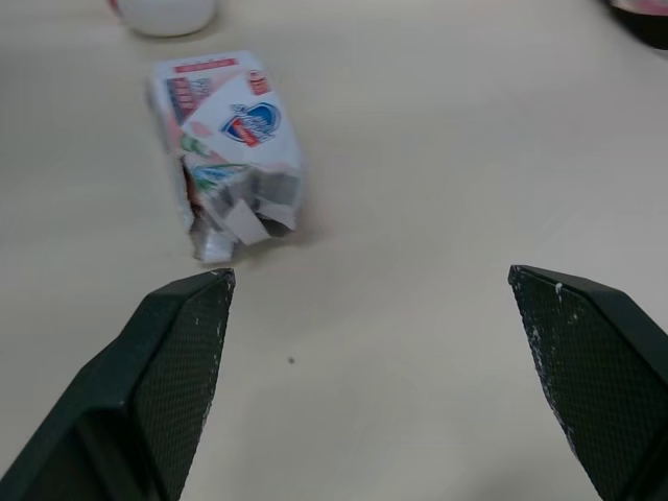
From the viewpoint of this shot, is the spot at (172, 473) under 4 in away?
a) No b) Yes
b
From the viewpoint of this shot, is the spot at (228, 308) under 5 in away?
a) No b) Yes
b
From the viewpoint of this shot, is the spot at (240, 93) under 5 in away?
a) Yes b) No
b
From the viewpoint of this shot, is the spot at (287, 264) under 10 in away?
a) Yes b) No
a
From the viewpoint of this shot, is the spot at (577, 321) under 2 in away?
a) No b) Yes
a
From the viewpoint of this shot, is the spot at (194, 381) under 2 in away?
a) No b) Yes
a
